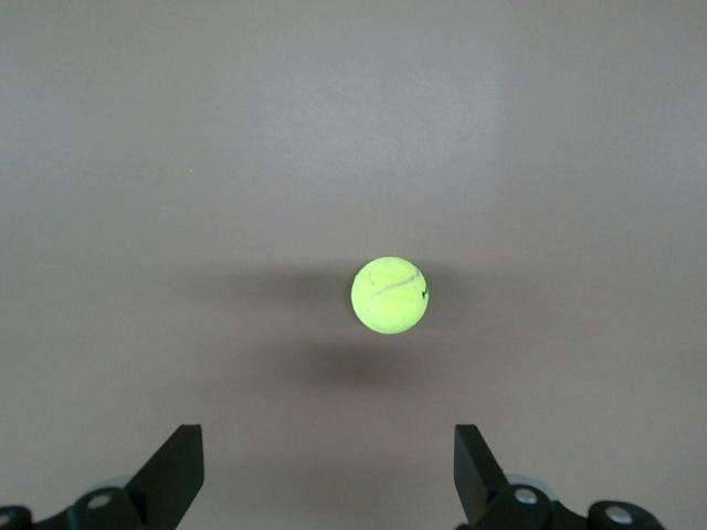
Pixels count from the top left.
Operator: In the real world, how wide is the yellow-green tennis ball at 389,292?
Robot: 6.1 centimeters
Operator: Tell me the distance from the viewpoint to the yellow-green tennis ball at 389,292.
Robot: 33.4 centimeters
